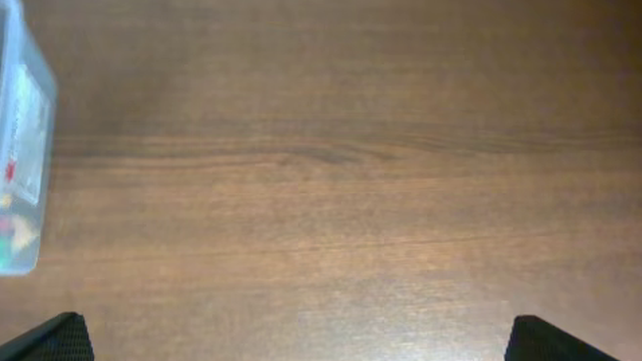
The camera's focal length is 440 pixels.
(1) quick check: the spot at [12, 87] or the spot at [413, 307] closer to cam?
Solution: The closer one is the spot at [12, 87].
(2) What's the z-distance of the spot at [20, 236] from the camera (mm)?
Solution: The depth is 273 millimeters.
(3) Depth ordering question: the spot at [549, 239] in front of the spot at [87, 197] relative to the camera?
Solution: no
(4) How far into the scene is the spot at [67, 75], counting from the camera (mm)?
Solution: Estimated at 355 millimeters.
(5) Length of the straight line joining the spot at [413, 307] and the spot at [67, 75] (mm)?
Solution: ~347 millimeters
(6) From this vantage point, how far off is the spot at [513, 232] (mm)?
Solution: The depth is 396 millimeters.
